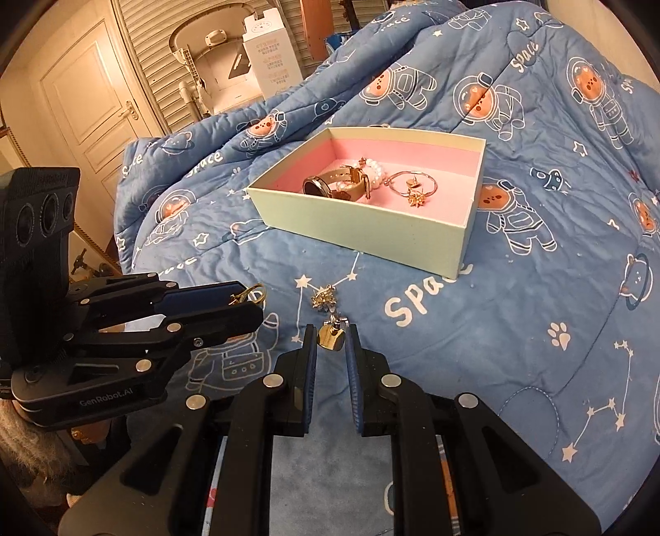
### how far away is point 242,379 from the camera in this shot
Roughly 14.9 centimetres.

### point 415,249 or point 250,111 nearer to camera
Point 415,249.

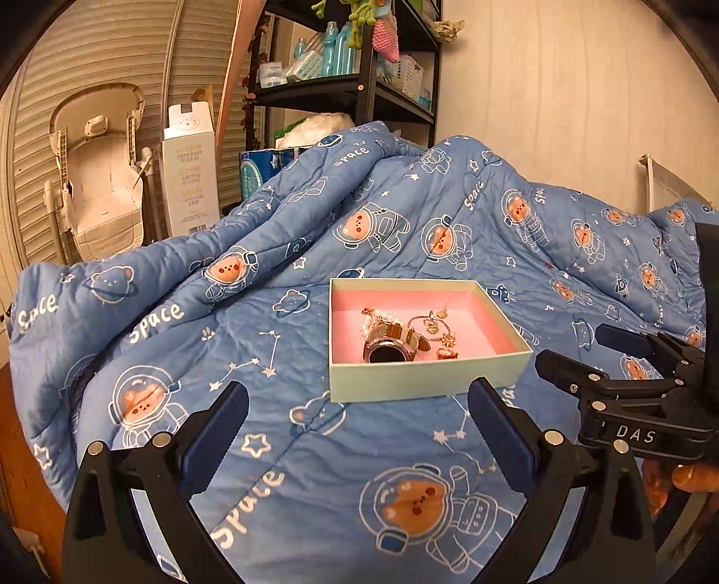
### how far away is point 321,228 from the camera in this shot
Roughly 42.8 centimetres.

### point 169,180 or point 412,520 nearer to camera
Point 412,520.

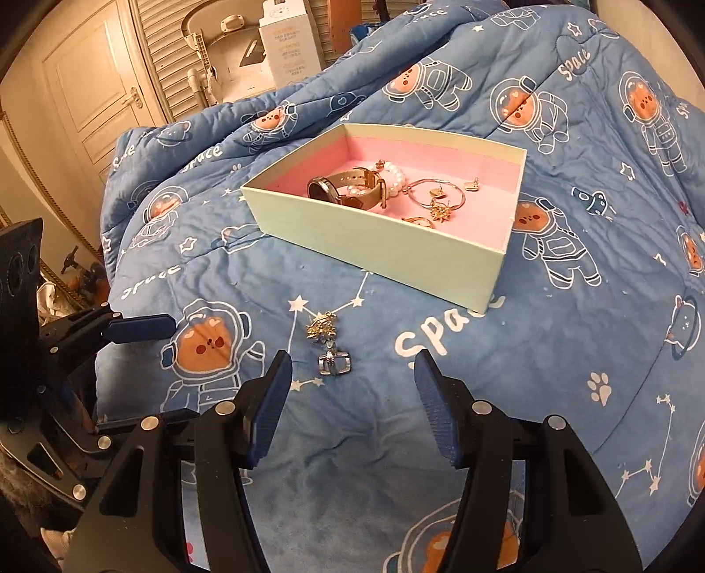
### how far away is point 184,299 from the camera in this shot
Roughly 18.7 centimetres.

### point 345,323 or point 306,398 nearer to camera
Point 306,398.

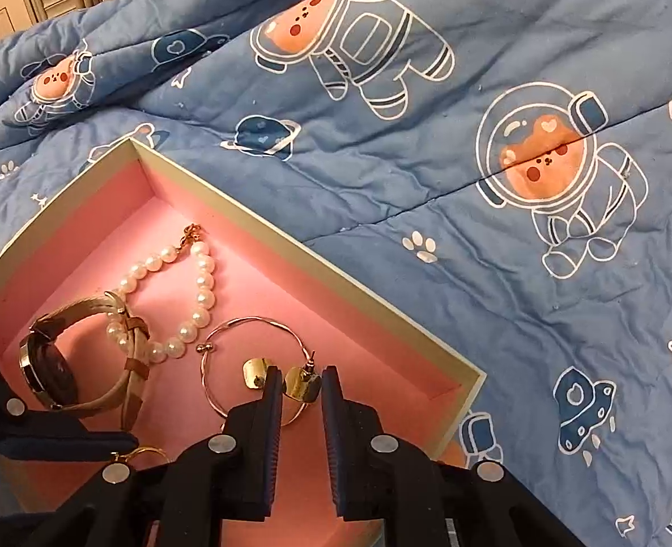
### how far away is point 377,346 from the camera in this shot
Roughly 14.6 centimetres.

### point 153,230 or point 240,337 nearer to camera
Point 240,337.

